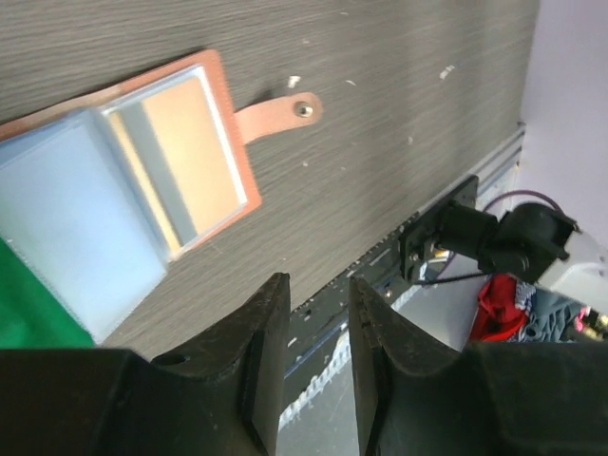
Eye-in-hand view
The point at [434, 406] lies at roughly 5 centimetres from the camera.
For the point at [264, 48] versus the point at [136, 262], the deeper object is the point at [264, 48].
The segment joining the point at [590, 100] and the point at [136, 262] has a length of 70 centimetres.
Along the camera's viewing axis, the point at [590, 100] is 61 centimetres out.
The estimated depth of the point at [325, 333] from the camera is 42 centimetres.
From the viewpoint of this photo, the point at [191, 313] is 28 centimetres away.
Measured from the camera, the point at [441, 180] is 51 centimetres away.
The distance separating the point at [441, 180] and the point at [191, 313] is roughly 36 centimetres.
